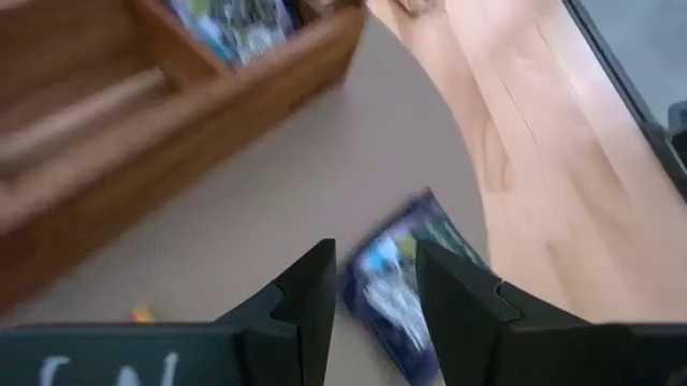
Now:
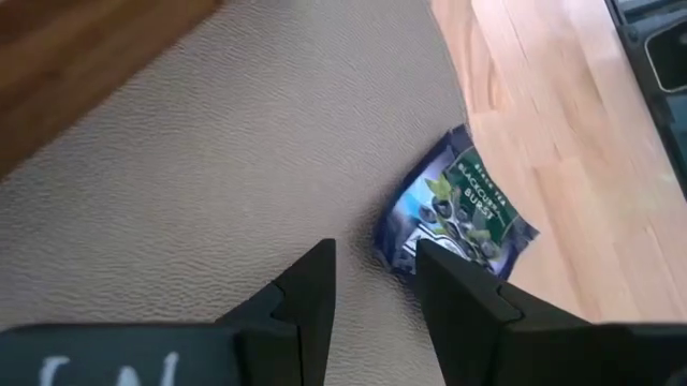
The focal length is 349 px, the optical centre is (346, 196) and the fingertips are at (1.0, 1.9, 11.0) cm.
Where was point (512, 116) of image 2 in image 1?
[526, 197]
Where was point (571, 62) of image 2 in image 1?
[590, 156]
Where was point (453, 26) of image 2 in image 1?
[470, 123]
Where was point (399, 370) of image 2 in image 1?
out of view
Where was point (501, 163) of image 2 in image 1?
[512, 236]
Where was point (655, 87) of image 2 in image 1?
[683, 175]
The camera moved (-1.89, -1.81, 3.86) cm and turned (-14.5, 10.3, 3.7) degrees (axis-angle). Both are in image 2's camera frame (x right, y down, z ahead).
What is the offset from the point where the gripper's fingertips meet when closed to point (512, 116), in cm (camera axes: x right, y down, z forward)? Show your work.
Same point in image 1: (526, 197)
Lens distortion: small
Without the rotation = (526, 197) rotated by (14.5, -10.3, -3.7) degrees = (454, 100)
Shift in x = 454 - 512 = -58 px
Pixels from centre = 454 - 346 = 108 px
Depth = (focal length × move right - pixels from centre × move ahead) / shift = (349 × (-1.89) - 108 × 3.86) / (-58) = (-659.61 - 416.88) / (-58) = -1076.49 / (-58) = 18.6 cm
Right of the camera = (x - centre x) × depth / focal length = (512 - 346) × 18.6 / 349 = 8.8 cm
Down from the camera = (y - centre y) × depth / focal length = (116 - 196) × 18.6 / 349 = -4.3 cm
From the fingertips = (right, down, depth) - fingertips = (8.8, -4.3, 18.6) - (1.0, 1.9, 11.0) = (7.8, -6.2, 7.6) cm
Between the fingers? no
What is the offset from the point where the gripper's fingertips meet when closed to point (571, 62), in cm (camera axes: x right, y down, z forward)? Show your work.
Same point in image 1: (590, 156)
Lens distortion: small
Without the rotation = (590, 156) rotated by (14.5, -10.3, -3.7) degrees = (513, 57)
Shift in x = 513 - 571 = -58 px
Pixels from centre = 513 - 346 = 167 px
Depth = (focal length × move right - pixels from centre × move ahead) / shift = (349 × (-1.89) - 167 × 3.86) / (-58) = (-659.61 - 644.62) / (-58) = -1304.23 / (-58) = 22.5 cm
Right of the camera ≈ 14.8 cm
Down from the camera ≈ -8.7 cm
From the fingertips = (right, down, depth) - fingertips = (14.8, -8.7, 22.5) - (1.0, 1.9, 11.0) = (13.8, -10.6, 11.5) cm
Between the fingers? no
